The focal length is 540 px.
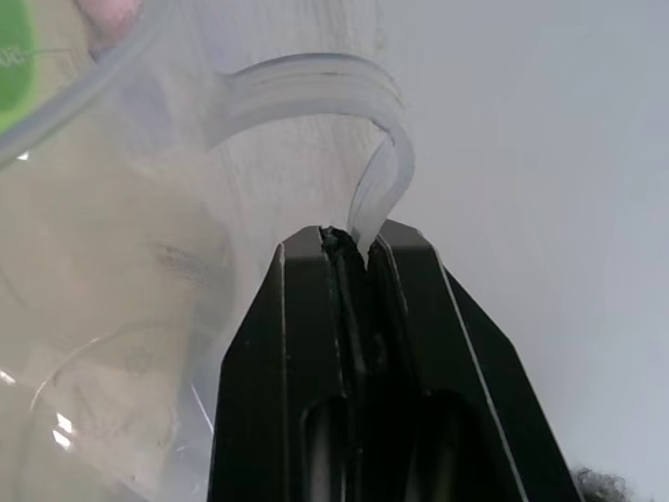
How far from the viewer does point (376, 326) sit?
7.0 cm

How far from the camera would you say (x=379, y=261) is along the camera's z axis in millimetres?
73

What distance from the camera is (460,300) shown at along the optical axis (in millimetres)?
70

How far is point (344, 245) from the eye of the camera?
7.7 centimetres

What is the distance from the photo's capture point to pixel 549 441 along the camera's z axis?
0.078m

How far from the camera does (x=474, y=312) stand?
0.227ft

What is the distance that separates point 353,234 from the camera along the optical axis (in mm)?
68

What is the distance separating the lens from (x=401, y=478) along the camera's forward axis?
0.232 ft
